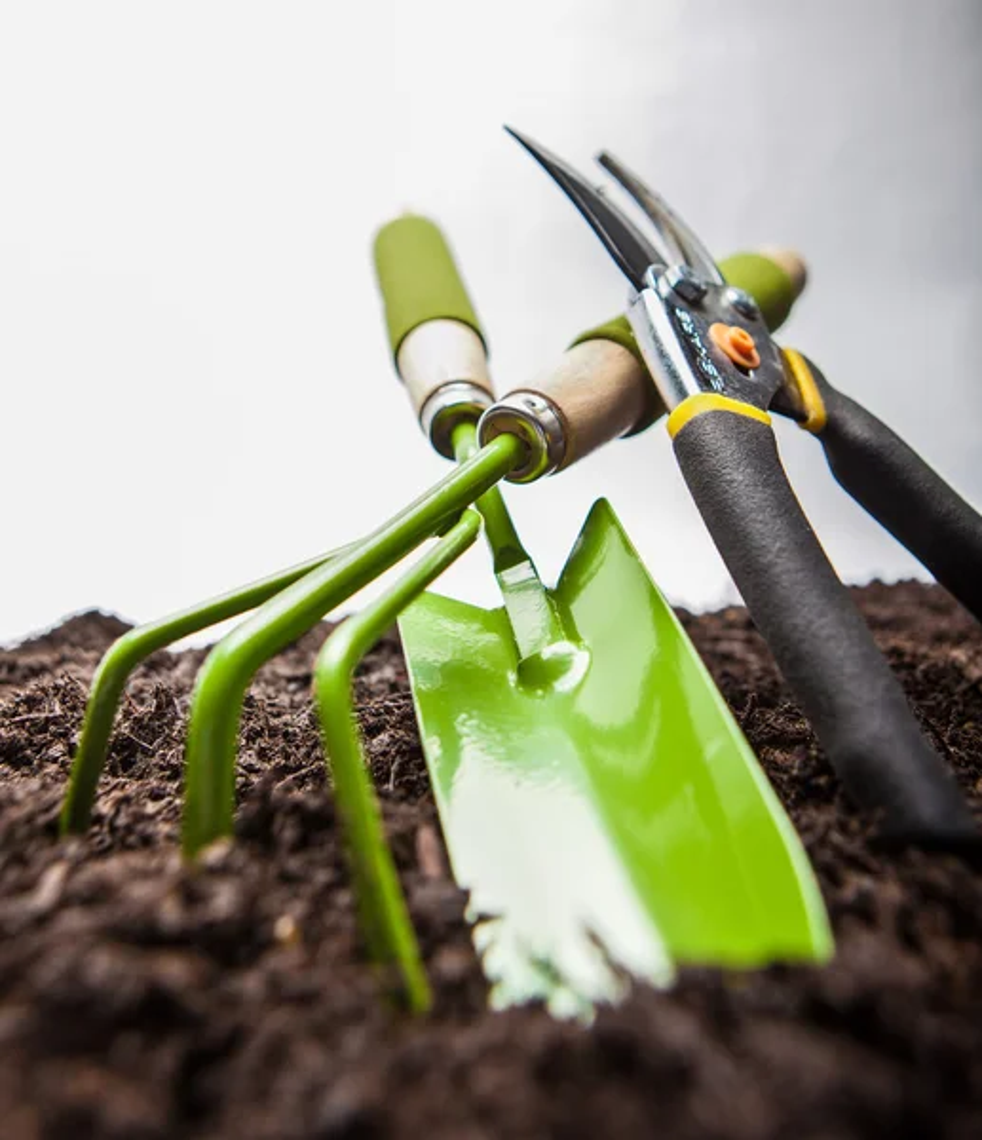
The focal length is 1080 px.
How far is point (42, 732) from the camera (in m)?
0.303
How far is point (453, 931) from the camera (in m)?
0.200
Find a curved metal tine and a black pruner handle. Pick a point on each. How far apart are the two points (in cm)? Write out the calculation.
Curved metal tine: pixel (356, 764), depth ~ 20.6 cm
Black pruner handle: pixel (813, 624), depth ~ 23.8 cm
Gap across the image ~ 10.0 cm
Depth gap = 23.8 - 20.6 = 3.2 cm
Distance = sqrt(gap across the image**2 + depth gap**2) = sqrt(10.0**2 + 3.2**2) = 10.5 cm
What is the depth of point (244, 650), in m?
0.230
